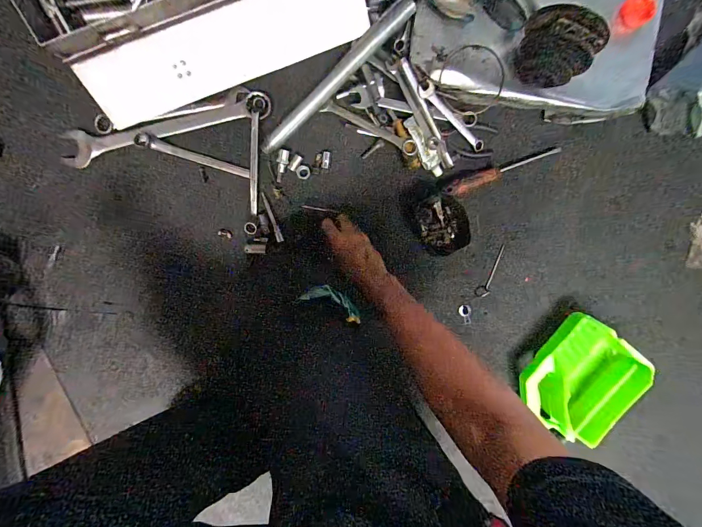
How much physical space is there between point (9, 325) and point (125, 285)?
21.2 centimetres

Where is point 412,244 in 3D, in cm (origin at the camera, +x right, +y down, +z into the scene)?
(10.7, -3.3, 58.0)

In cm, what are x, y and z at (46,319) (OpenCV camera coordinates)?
(-55.2, 10.1, 60.3)

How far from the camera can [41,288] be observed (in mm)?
600

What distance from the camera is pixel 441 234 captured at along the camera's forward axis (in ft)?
1.88

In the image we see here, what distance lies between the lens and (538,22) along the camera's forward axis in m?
0.47

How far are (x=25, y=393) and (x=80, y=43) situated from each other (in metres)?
0.60

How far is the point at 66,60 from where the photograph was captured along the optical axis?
47.4 cm

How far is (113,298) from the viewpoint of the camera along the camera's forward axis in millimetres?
608

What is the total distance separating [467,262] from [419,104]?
11.43 inches

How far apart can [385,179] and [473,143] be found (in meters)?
0.17

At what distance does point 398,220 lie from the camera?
587 mm

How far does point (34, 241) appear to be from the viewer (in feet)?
1.93

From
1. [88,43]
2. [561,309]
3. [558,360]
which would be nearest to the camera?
[88,43]

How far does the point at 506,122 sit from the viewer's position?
58.6 centimetres

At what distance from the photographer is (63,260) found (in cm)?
60.1

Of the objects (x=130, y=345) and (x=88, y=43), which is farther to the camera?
(x=130, y=345)

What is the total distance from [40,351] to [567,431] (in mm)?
967

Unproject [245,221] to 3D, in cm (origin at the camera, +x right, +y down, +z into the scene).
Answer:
(-18.9, -7.6, 59.4)

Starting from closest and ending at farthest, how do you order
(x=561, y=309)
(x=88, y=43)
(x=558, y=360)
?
(x=88, y=43) < (x=558, y=360) < (x=561, y=309)

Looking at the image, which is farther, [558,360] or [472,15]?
[558,360]

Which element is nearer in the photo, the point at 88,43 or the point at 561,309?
the point at 88,43

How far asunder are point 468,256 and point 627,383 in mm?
362
